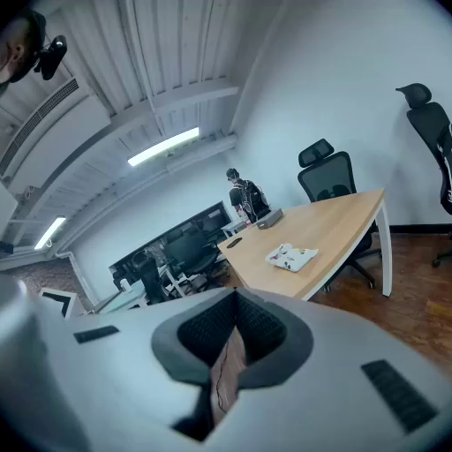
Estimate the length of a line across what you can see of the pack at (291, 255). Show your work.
Actual size ~ 7.1 cm
Edge pixels: (289, 270), (293, 248)
Size in the image = sqrt((293 - 289)**2 + (270 - 248)**2) = 22 px
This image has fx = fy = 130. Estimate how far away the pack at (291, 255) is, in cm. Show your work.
Depth = focal length * actual size / size in the image = 130 * 7.1 / 22 = 42.0 cm
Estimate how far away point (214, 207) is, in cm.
351.4
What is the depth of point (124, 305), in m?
1.08
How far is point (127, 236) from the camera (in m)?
2.92
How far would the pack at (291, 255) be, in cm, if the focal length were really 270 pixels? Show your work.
Depth = focal length * actual size / size in the image = 270 * 7.1 / 22 = 87.1 cm
